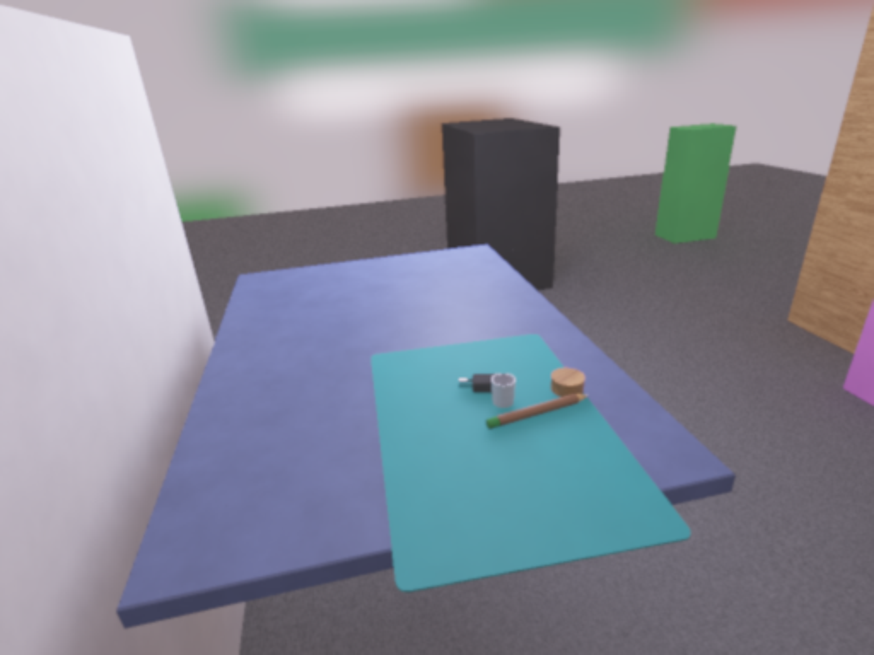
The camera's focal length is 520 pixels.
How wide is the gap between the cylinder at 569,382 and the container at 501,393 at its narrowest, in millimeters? 55
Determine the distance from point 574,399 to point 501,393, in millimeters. 94
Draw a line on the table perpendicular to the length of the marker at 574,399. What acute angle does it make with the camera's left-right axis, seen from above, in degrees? 70
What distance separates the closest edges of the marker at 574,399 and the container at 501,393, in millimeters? 22
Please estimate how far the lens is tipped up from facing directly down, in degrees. 64
